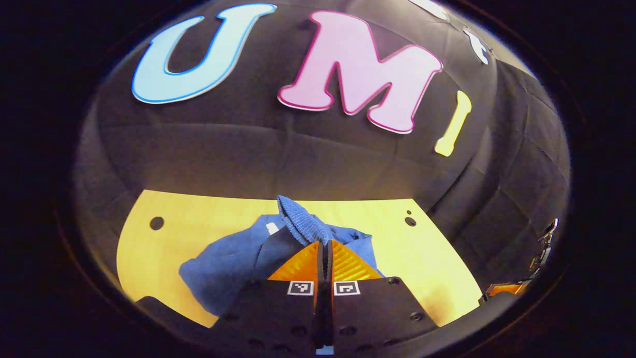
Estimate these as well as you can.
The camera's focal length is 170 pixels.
Operator: Tell me the distance between the camera and the surface at [301, 261]. Answer in mm.
Robot: 100 mm
Operator: Tell me the distance between the camera and the bench seen at [198, 215]. Answer in mm.
Robot: 363 mm
Operator: Tell me the distance between the camera and the surface at [347, 217]. Answer in mm.
Robot: 484 mm
Operator: Tell me the distance between the camera and the surface at [219, 148]. Answer in mm.
Robot: 338 mm
